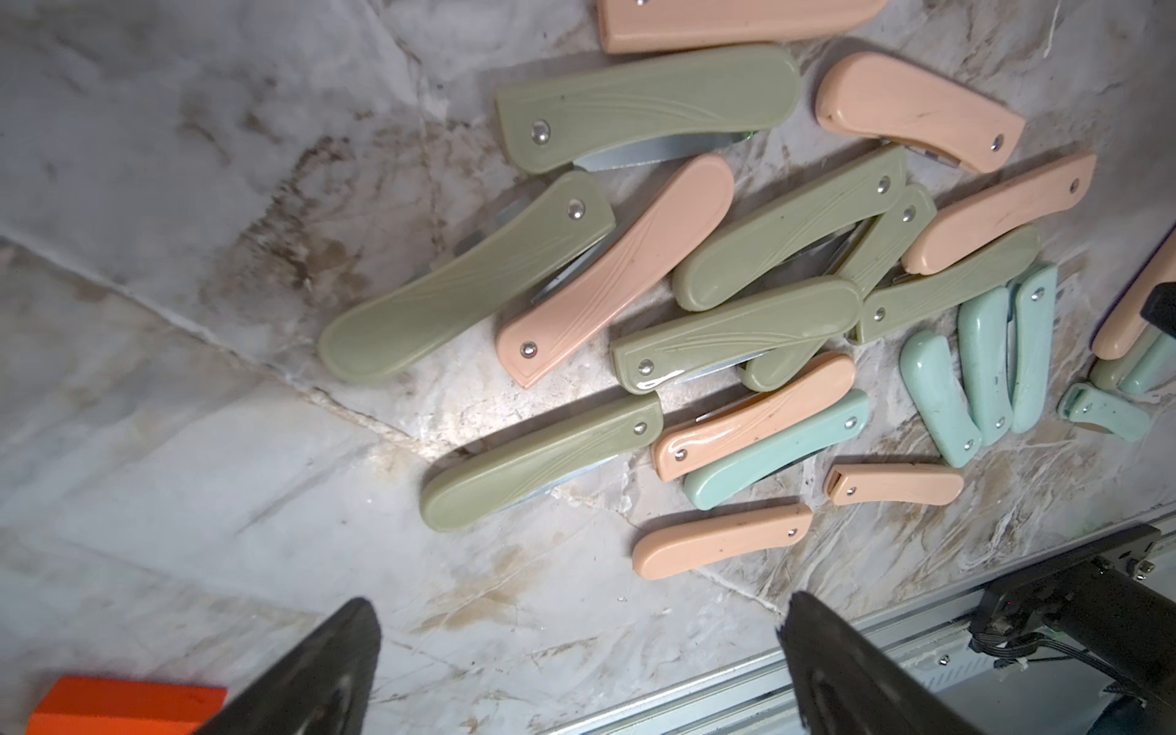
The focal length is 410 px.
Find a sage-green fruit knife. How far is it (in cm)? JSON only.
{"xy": [663, 108], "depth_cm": 12.4}
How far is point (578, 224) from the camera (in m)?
0.13
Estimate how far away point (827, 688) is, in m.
0.08
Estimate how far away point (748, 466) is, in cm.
18.6
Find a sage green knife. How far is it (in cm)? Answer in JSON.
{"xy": [749, 246], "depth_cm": 14.7}
